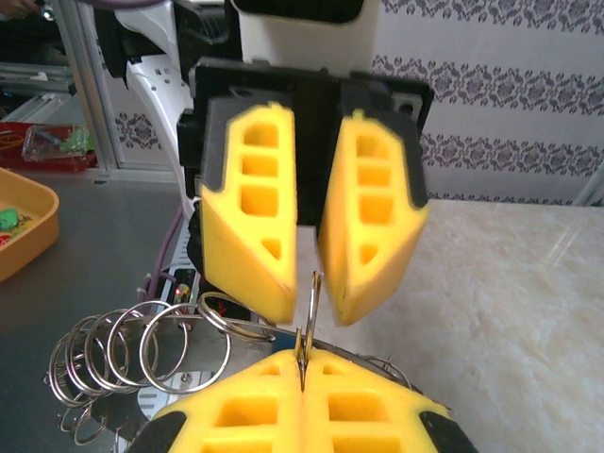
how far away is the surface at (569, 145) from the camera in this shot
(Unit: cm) around 74.8 centimeters
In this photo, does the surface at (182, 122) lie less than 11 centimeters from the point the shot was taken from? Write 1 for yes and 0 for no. 0
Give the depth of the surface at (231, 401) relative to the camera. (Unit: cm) around 7.0 centimeters
